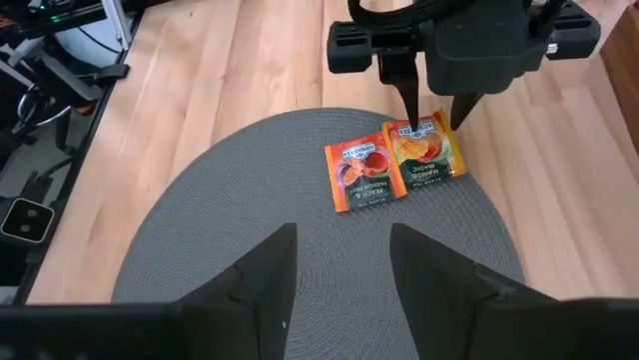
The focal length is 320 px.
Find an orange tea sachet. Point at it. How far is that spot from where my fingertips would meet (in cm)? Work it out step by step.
Where the fingertips would meet: at (348, 237), depth ≈ 10.9 cm
Orange tea sachet: at (366, 183), depth ≈ 30.2 cm
Forward = object depth - fingertip depth = 30.2 - 10.9 = 19.3 cm
Right of the fingertips ≈ 3.6 cm
Down from the fingertips ≈ -1.7 cm
Straight-line distance = √(forward² + right² + down²) = √(19.3² + 3.6² + (-1.7)²) = 19.7 cm
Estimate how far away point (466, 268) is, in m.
0.07
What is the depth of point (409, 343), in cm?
23.9
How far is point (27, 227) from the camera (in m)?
0.36
